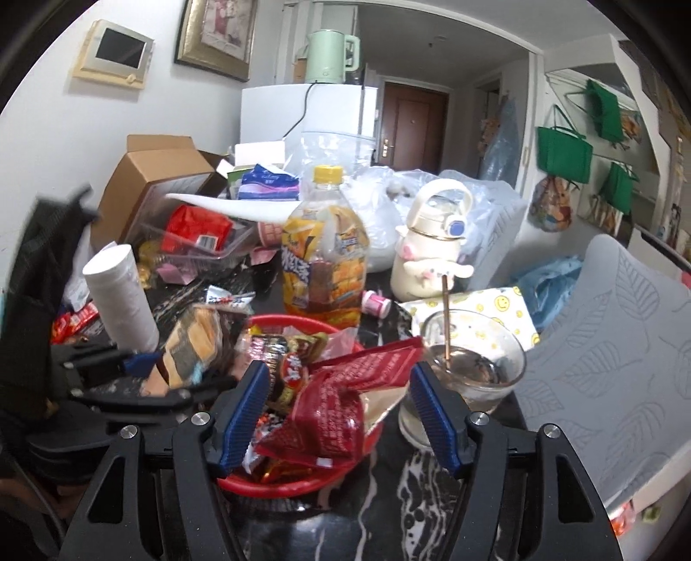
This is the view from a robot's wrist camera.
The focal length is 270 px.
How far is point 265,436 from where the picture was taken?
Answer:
About 15.1 centimetres.
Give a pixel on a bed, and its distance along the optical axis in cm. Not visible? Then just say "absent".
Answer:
absent
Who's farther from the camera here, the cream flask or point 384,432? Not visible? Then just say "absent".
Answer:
The cream flask.
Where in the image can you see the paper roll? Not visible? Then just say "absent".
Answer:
121,298
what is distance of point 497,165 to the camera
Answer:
About 157.9 centimetres.
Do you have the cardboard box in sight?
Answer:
Yes.
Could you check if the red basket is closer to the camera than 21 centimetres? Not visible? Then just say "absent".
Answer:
Yes.
